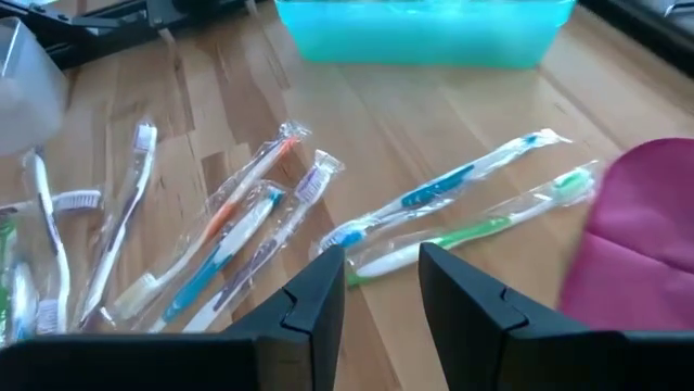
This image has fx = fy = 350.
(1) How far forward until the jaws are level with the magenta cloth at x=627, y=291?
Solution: roughly 8.1 cm
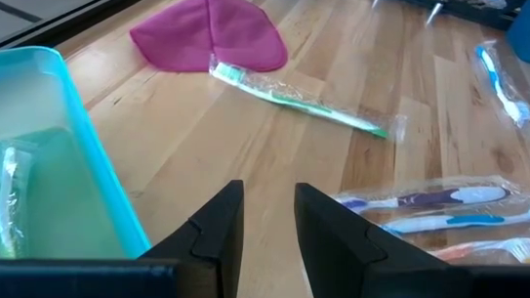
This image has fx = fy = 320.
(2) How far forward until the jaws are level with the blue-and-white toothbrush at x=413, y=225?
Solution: roughly 10.8 cm
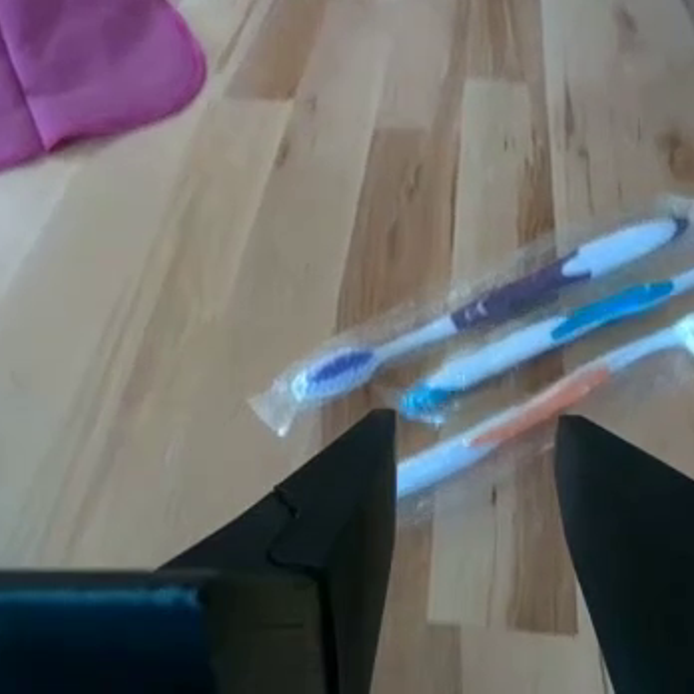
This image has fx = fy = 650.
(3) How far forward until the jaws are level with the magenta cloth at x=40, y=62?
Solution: roughly 27.3 cm
